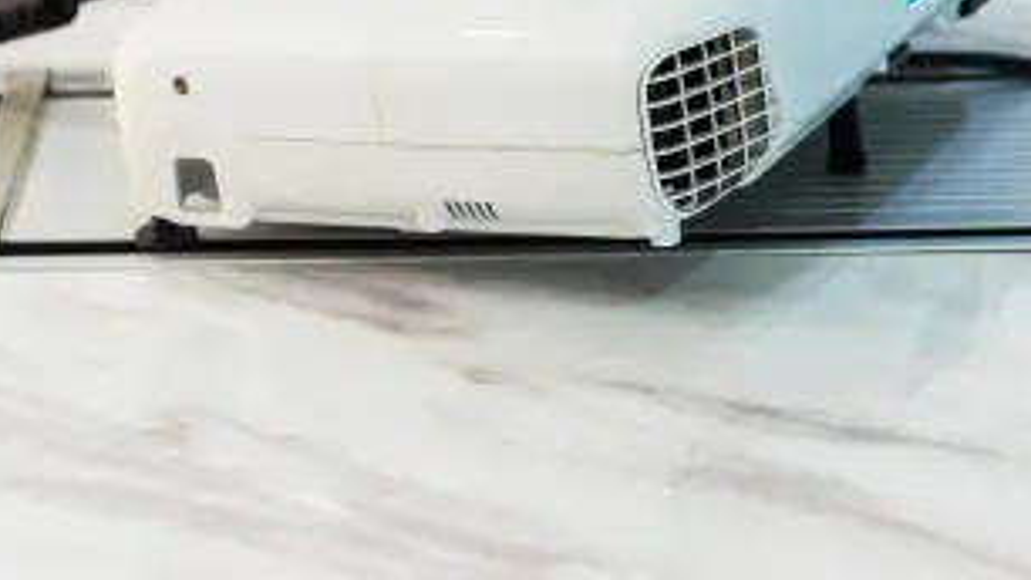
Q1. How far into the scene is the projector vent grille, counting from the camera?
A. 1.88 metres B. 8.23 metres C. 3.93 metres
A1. A. 1.88 metres

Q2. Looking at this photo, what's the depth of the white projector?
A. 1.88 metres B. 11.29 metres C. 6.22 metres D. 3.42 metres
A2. A. 1.88 metres

